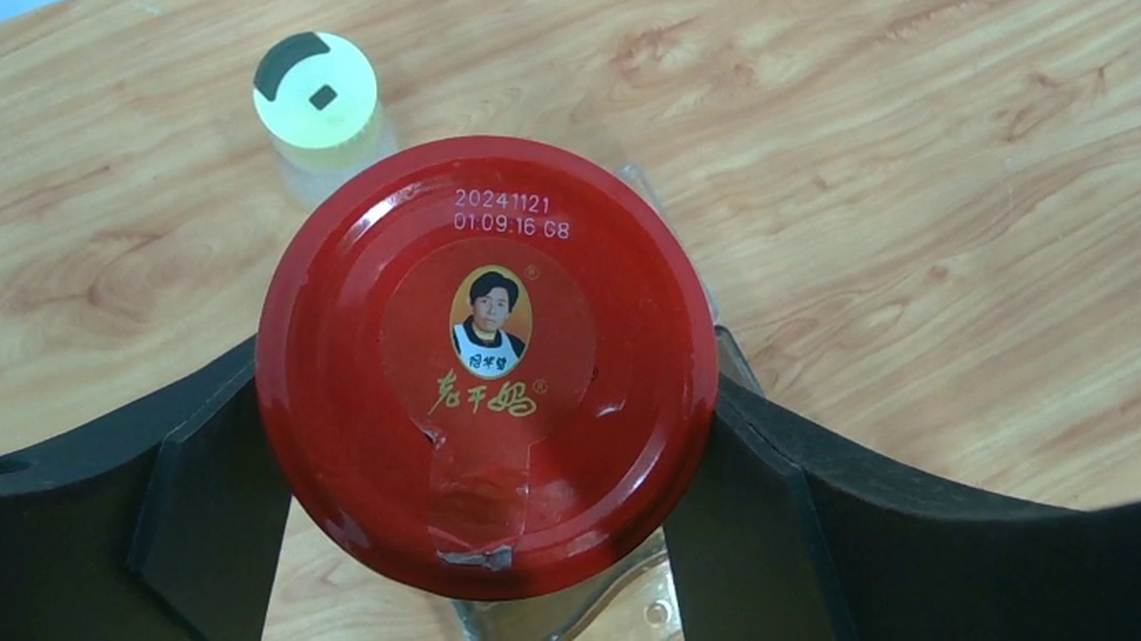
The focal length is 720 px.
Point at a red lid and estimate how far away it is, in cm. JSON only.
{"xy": [488, 340], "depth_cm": 9.9}
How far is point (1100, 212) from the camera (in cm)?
41.7
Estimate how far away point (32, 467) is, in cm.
7.1
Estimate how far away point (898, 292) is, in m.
0.397
